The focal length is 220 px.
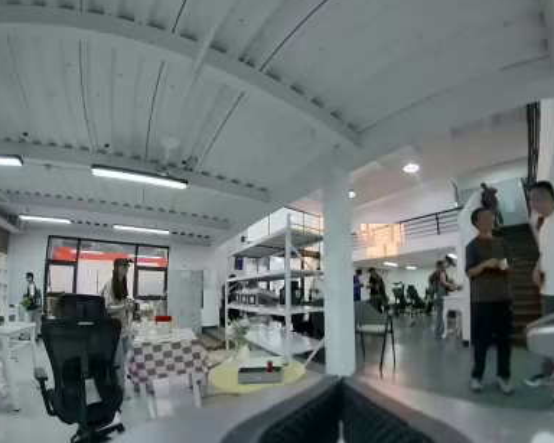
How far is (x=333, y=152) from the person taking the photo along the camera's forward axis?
2.570 m

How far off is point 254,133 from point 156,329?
2.393 m

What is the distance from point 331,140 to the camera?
2487 mm

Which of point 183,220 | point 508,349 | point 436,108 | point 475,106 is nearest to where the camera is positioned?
point 508,349

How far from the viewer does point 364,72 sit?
5.193 feet

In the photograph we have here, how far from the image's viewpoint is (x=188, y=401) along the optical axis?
1.905 metres

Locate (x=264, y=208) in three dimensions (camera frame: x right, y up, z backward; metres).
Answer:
(-0.225, 0.238, -4.092)

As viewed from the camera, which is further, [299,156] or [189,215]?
[189,215]

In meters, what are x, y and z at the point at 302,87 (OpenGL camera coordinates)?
(0.168, 1.175, -1.828)

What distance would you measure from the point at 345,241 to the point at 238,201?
8.490ft

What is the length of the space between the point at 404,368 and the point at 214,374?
204.2cm

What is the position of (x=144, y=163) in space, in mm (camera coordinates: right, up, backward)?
(-1808, 823, -2958)

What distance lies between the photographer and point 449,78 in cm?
137.6

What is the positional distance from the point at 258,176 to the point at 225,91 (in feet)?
5.120

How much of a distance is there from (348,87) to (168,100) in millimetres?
1629

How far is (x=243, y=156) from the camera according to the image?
291.8 centimetres

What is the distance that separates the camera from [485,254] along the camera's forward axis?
3.906 ft

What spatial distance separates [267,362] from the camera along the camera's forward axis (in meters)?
1.047

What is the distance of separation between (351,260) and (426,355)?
68.03 inches

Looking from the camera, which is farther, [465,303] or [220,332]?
[220,332]

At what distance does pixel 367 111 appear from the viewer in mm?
1978

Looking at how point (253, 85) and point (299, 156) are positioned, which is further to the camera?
point (299, 156)

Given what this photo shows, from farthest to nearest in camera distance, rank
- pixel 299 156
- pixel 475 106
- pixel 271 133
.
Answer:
pixel 299 156, pixel 271 133, pixel 475 106
